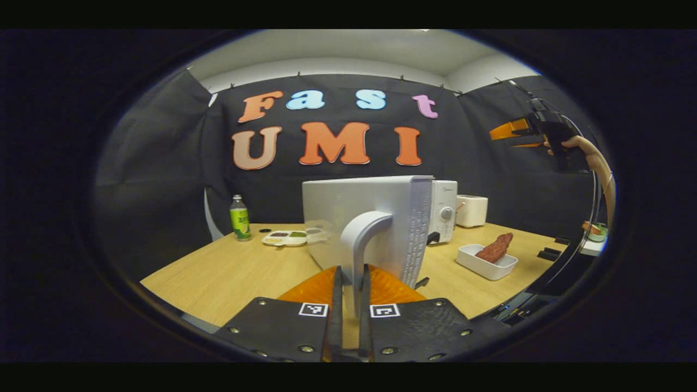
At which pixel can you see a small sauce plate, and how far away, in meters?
[286,238], 0.627 meters

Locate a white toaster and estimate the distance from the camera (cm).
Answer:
[471,210], 60.9 cm

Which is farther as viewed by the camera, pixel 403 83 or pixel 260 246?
pixel 403 83

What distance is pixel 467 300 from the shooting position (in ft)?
0.657

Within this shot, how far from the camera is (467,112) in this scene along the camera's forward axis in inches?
42.28

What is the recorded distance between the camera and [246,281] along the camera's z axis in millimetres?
305

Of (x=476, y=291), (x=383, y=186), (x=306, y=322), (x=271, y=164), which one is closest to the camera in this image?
(x=306, y=322)

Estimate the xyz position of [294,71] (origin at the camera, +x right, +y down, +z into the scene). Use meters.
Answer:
(-0.451, -1.208, 1.037)

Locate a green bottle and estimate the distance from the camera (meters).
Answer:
[238,218], 0.546 meters

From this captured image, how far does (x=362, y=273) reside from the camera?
0.400 feet

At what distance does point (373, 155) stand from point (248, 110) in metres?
0.926

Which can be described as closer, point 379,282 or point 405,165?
point 379,282

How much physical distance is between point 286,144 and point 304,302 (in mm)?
1004

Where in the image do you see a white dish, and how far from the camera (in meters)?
[484,268], 0.262 meters

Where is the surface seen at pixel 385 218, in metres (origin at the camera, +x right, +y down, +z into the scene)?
(0.027, 0.016, 0.124)

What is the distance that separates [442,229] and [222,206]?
1253mm

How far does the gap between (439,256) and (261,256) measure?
0.526 meters

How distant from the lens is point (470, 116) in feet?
3.460

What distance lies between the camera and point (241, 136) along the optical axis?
35.11 inches

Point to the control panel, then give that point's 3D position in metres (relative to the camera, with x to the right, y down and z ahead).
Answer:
[444, 209], at (0.281, 0.038, 0.457)

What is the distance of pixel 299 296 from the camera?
0.280ft

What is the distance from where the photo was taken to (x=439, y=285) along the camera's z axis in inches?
10.77

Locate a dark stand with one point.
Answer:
(550, 253)
